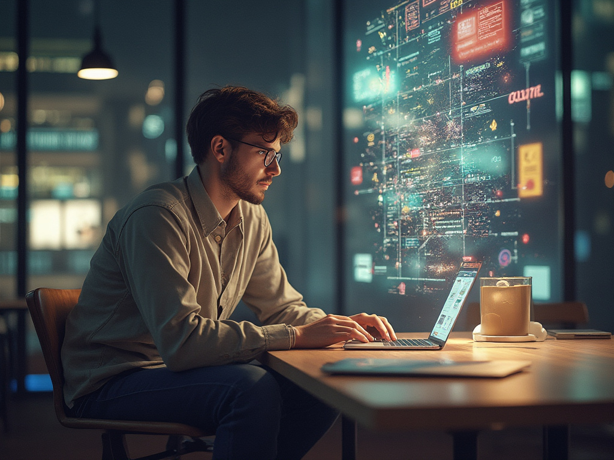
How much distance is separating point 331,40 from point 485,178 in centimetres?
253

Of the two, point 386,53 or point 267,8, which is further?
point 267,8

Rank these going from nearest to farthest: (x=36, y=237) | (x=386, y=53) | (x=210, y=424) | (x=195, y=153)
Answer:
1. (x=210, y=424)
2. (x=195, y=153)
3. (x=386, y=53)
4. (x=36, y=237)

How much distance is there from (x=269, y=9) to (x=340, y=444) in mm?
3133

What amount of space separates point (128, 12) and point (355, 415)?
14.3ft

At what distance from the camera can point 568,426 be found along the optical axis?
1.22 metres

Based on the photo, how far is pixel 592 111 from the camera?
2.92 m

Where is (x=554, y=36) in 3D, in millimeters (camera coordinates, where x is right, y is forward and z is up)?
(1102, 2752, 864)

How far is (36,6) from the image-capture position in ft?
14.6

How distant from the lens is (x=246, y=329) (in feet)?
4.78

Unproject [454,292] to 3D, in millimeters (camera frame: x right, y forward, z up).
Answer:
(389, 1631, -165)

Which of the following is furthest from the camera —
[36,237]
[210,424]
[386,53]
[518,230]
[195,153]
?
[36,237]

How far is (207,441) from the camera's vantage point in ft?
5.91

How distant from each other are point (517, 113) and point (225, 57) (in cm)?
282

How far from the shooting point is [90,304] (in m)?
1.63

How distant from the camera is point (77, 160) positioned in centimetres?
450

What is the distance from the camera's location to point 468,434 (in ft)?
3.14

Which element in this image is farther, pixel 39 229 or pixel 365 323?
pixel 39 229

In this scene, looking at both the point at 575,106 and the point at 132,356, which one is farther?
the point at 575,106

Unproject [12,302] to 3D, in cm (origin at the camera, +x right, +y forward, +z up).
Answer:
(-175, 368, -43)

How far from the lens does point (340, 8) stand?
4.26m

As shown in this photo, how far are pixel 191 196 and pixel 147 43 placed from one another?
3.14m

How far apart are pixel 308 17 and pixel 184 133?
1.28 meters
